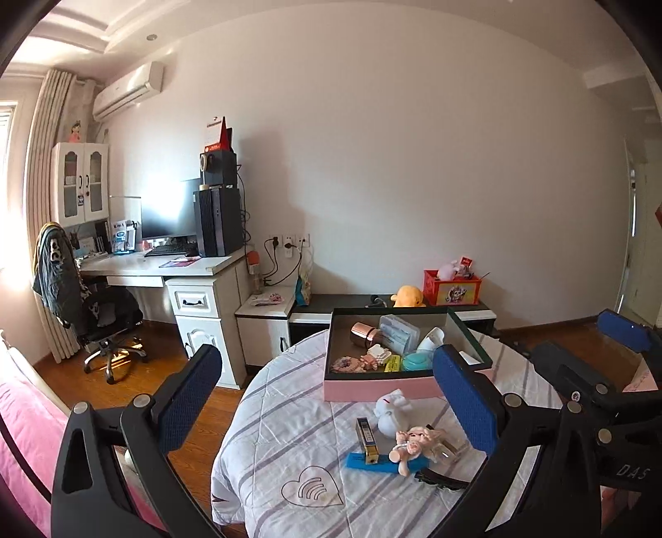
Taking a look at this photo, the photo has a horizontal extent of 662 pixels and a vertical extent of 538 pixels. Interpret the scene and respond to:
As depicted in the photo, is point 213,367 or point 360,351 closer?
point 213,367

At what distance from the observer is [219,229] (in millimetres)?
1231

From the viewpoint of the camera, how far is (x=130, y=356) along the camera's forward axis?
1451 mm

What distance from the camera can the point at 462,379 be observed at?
0.078m

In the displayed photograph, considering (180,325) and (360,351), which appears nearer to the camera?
(360,351)

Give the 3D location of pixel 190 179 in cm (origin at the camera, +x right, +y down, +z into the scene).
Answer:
(-83.4, -57.5, 135.0)

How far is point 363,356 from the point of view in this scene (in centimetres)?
44.1

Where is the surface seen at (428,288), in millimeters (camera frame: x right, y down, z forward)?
(628, 100, 1468)

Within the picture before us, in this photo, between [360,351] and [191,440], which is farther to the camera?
[191,440]

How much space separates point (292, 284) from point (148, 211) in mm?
1138

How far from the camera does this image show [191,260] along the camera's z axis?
123.7 centimetres

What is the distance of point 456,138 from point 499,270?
94.7cm

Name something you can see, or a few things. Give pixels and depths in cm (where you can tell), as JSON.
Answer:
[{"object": "white desk", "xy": [166, 265], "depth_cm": 117.0}, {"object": "gold-and-black tube", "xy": [367, 441], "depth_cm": 25.4}, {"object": "black hair clip", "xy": [441, 480]}, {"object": "office chair", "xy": [83, 306]}, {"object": "red box", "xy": [451, 288], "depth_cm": 134.3}, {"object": "pink pig toy", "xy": [414, 445], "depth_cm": 22.8}]

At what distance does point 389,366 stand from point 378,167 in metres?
1.276

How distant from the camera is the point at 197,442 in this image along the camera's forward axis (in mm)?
886

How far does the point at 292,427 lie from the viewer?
30.5 centimetres

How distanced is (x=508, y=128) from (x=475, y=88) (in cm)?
36.4

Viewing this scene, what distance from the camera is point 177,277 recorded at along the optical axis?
110.3 cm
